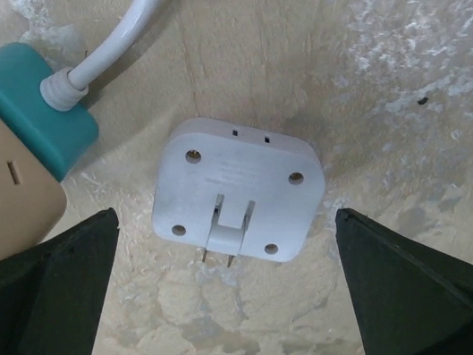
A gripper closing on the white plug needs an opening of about 64 mm.
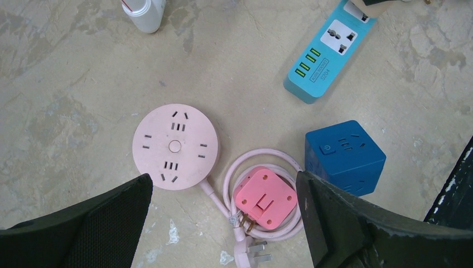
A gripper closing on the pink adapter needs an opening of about 67 mm.
